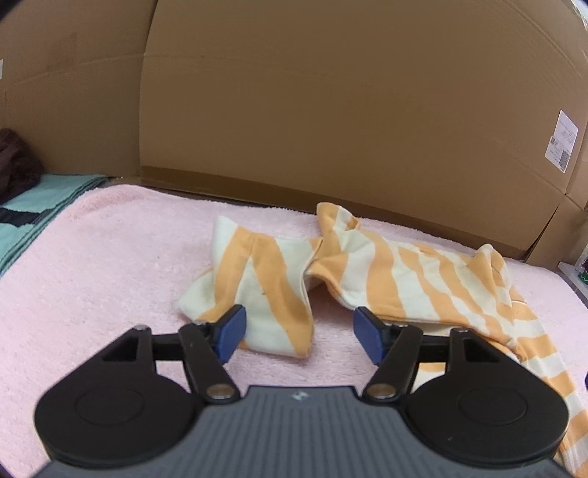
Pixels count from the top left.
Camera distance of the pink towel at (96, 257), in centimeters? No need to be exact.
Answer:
18 cm
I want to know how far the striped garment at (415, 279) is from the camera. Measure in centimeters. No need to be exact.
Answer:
22 cm
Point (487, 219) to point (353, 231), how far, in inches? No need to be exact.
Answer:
10 in
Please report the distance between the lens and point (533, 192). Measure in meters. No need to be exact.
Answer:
0.32 m
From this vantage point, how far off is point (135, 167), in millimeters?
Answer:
300 mm
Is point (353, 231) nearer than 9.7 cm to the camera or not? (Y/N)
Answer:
N
